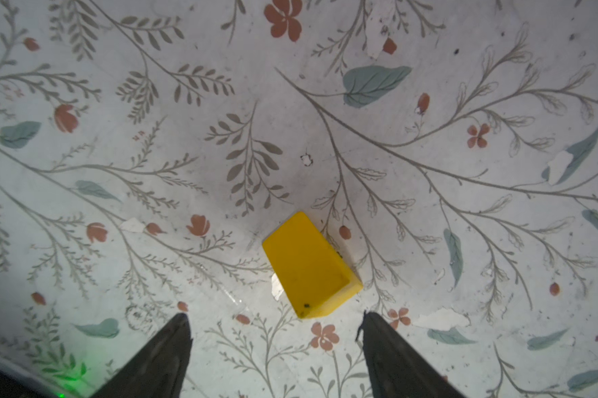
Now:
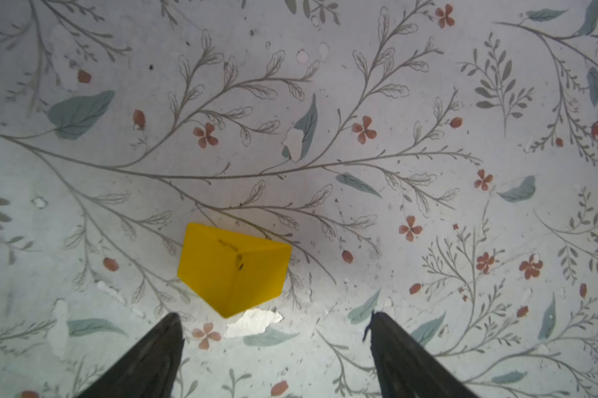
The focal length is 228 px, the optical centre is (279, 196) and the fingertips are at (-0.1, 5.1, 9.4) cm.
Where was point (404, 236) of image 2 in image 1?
out of view
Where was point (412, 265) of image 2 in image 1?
out of view
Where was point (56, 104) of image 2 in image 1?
[354, 68]
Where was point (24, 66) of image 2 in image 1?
[340, 22]
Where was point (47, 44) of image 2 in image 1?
[368, 3]
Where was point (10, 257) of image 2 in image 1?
[267, 202]
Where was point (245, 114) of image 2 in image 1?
[525, 124]
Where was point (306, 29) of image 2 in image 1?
out of view
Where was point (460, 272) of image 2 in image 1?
out of view
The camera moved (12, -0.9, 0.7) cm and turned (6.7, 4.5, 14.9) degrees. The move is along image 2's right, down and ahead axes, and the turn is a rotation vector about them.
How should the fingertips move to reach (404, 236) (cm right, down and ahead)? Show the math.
In image 1: out of view, so can't triangulate
Depth ≈ 13.8 cm
Right of the camera ≈ 7.7 cm
Down from the camera ≈ 2.3 cm
Offset = (right, down, depth) - fingertips = (7.7, 2.3, 13.8) - (-0.1, 5.1, 9.4) = (7.8, -2.8, 4.4) cm
If I closed now, would that point be between the fingertips? no
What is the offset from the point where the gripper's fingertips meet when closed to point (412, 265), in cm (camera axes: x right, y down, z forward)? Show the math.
In image 1: out of view, so can't triangulate
Depth ≈ 14.1 cm
Right of the camera ≈ 8.3 cm
Down from the camera ≈ 4.0 cm
Offset = (right, down, depth) - fingertips = (8.3, 4.0, 14.1) - (-0.1, 5.1, 9.4) = (8.4, -1.1, 4.7) cm
If I closed now, would that point be between the fingertips? no
